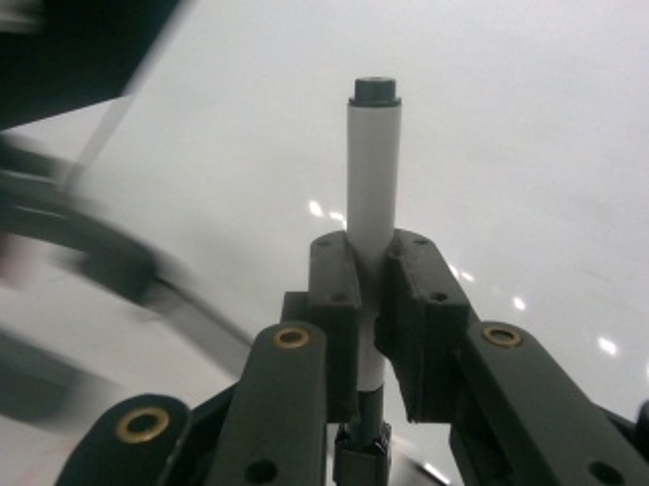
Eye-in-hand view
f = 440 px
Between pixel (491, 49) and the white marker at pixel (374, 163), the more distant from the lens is pixel (491, 49).
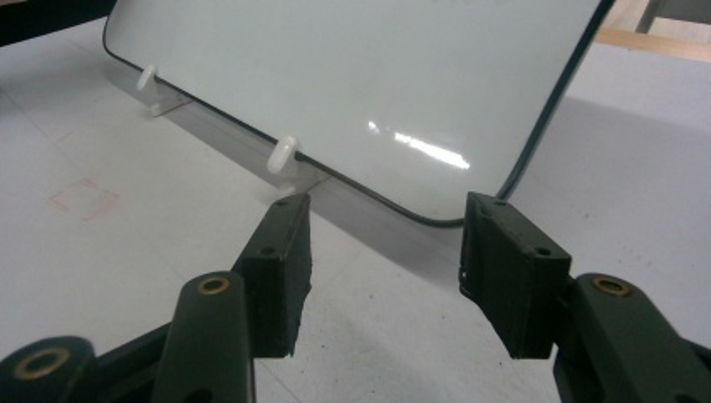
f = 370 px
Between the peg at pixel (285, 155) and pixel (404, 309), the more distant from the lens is the peg at pixel (285, 155).
